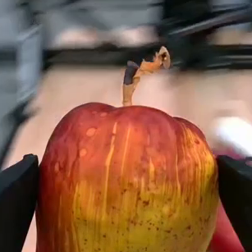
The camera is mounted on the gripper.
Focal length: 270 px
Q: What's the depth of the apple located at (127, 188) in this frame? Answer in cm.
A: 8.3 centimeters
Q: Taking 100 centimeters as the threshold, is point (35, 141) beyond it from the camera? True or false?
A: false
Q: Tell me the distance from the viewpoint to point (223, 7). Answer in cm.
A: 40.2 centimeters
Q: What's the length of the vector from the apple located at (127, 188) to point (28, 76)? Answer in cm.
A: 58.2 centimeters
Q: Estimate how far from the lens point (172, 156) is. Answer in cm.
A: 9.1 centimeters
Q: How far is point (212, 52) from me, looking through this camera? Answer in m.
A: 0.642 meters
